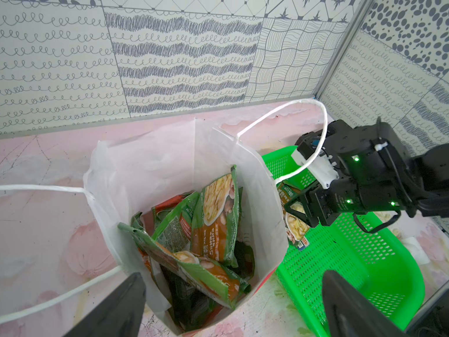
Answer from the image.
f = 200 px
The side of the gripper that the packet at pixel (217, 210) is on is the left.
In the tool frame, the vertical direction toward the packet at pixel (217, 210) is down.
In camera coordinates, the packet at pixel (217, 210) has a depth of 11.4 inches.
